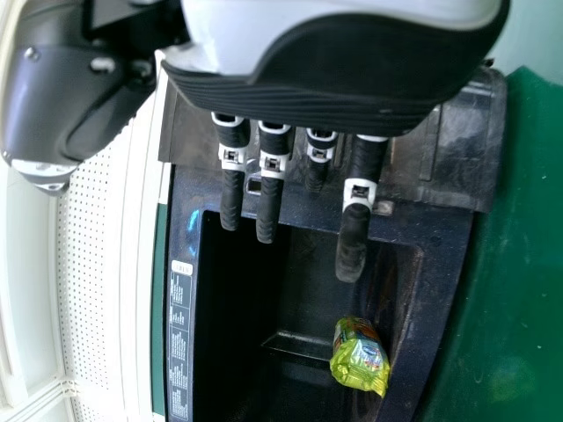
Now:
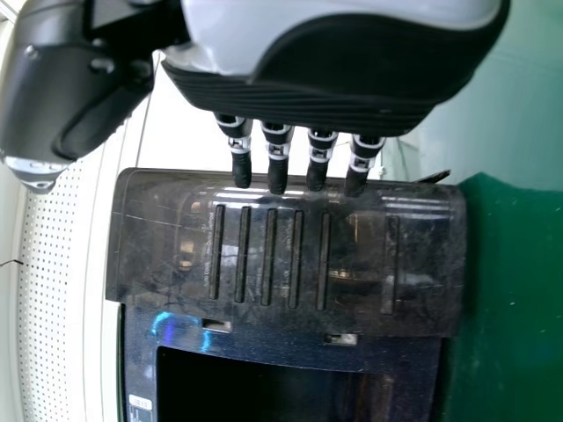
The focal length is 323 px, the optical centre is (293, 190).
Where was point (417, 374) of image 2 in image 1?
[449, 251]
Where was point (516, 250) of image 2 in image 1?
[549, 127]
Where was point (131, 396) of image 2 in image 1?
[174, 262]
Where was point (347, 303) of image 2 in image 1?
[387, 165]
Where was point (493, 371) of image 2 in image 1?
[523, 247]
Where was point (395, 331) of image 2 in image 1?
[431, 198]
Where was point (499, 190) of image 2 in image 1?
[535, 74]
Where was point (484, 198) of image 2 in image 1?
[521, 84]
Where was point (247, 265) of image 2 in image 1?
hidden
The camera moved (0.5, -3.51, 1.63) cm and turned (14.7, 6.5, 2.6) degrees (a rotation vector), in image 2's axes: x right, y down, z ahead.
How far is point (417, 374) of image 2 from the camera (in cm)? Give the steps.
Match in image 1: (449, 251)
Lens distortion: too large to triangulate
Depth by eye ~ 19.0 cm
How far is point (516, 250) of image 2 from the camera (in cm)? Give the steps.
Match in image 1: (549, 127)
Lens distortion: too large to triangulate
Depth by eye ~ 14.8 cm
